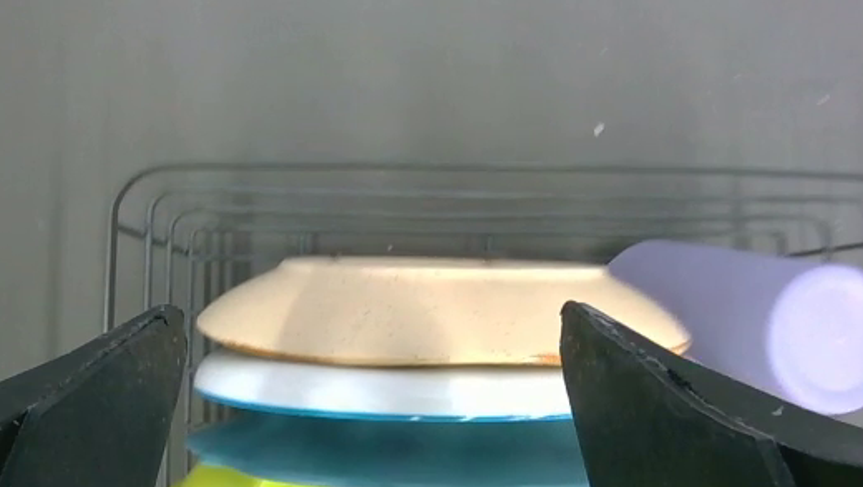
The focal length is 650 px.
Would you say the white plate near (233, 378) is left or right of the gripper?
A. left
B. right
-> A. left
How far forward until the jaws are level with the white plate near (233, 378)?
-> 2.1 centimeters
